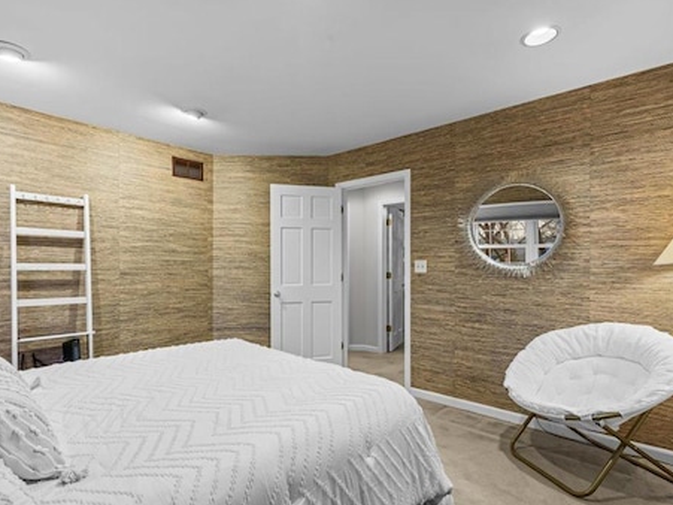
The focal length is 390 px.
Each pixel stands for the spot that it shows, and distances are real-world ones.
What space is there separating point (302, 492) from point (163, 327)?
2.97m

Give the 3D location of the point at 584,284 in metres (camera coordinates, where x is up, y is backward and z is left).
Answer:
(-0.23, -2.88, -1.69)

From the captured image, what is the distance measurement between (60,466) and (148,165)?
3.18m

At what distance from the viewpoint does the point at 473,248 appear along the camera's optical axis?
11.1 feet

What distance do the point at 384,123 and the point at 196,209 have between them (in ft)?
6.78

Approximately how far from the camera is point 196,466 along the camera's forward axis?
1019 mm

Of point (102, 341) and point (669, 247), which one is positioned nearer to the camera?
point (669, 247)

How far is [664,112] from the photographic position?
8.60ft

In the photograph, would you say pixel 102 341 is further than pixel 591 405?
Yes

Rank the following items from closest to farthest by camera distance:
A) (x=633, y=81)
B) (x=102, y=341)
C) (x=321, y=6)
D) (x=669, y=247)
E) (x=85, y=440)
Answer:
(x=85, y=440) < (x=321, y=6) < (x=669, y=247) < (x=633, y=81) < (x=102, y=341)

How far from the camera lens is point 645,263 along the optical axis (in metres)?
2.67

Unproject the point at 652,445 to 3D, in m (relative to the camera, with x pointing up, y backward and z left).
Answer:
(-1.21, -2.61, -1.95)

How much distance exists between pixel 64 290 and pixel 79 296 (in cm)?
12

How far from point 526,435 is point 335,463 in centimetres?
214

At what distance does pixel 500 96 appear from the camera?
119 inches

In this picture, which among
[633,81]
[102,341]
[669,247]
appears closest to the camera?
[669,247]

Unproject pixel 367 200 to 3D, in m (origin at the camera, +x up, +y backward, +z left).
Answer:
(0.74, -5.81, -0.42)

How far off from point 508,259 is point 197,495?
288 cm

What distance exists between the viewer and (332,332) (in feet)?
14.1

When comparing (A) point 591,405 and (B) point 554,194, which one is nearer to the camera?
(A) point 591,405

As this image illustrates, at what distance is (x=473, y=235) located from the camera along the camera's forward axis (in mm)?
3391

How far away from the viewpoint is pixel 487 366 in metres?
3.27

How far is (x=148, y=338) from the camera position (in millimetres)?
3571
